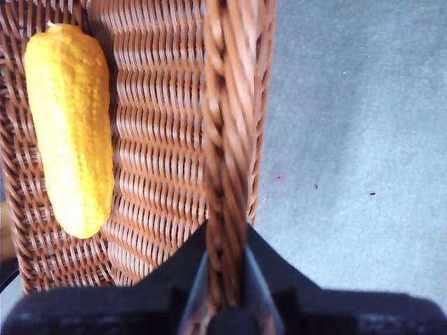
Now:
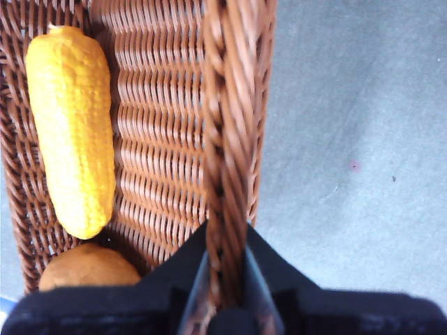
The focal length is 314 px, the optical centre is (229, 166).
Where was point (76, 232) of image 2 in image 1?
moved
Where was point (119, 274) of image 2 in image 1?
hidden
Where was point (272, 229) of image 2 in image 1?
hidden
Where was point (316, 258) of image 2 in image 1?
hidden
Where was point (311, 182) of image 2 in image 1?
hidden
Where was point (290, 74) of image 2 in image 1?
hidden
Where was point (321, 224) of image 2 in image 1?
hidden
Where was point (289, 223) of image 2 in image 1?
hidden
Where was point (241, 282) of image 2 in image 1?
on the gripper
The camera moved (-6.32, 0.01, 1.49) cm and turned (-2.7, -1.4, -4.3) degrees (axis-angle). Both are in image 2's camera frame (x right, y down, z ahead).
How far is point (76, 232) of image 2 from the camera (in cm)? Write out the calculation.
Match in image 1: it moved, so can't triangulate
Estimated depth: about 21.8 cm
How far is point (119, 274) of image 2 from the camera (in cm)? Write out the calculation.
Match in image 1: hidden, so can't triangulate
Estimated depth: about 22.0 cm
